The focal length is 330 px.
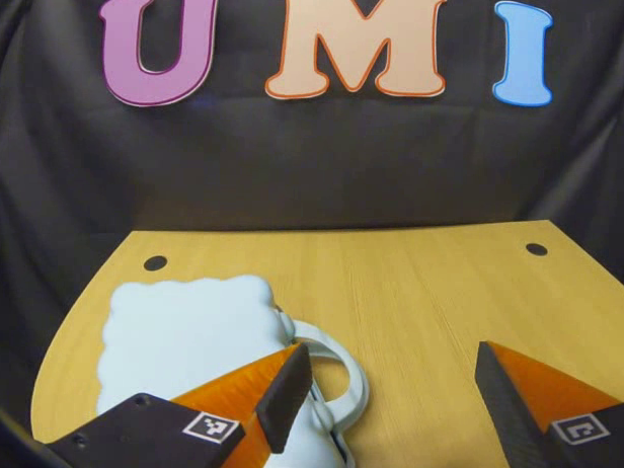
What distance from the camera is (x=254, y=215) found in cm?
67.6

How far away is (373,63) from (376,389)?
0.575 metres

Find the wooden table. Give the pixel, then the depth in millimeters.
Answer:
(439, 300), 475 millimeters

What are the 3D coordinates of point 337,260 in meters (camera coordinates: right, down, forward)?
(0.046, 0.056, 0.594)

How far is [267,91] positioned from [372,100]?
0.191m

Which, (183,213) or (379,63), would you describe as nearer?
(379,63)

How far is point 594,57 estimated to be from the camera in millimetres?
420

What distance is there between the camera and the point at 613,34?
374 millimetres

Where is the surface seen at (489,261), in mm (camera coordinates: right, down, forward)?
(333, 65, 545)

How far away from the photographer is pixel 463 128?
1.796ft

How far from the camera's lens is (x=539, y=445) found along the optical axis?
0.055 metres

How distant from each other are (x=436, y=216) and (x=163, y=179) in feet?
1.942

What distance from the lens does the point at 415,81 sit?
497mm

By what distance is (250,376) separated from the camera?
12.1cm

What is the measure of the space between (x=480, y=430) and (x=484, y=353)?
256 millimetres

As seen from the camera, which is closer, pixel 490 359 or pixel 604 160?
pixel 490 359

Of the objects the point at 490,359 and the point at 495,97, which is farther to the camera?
the point at 495,97

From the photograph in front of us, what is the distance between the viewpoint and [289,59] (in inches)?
19.26
